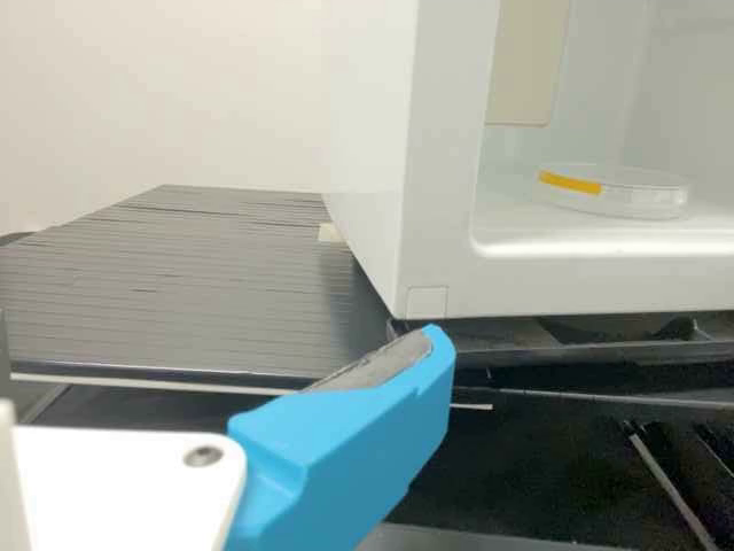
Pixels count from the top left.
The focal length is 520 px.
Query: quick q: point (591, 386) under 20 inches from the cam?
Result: Yep
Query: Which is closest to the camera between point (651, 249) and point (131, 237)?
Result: Point (651, 249)
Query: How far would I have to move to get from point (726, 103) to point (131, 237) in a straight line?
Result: 20.8 inches
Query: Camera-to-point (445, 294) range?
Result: 9.3 inches
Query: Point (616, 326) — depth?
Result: 10.6 inches
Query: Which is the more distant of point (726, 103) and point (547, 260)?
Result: Point (726, 103)
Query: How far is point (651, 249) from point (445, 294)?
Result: 3.9 inches
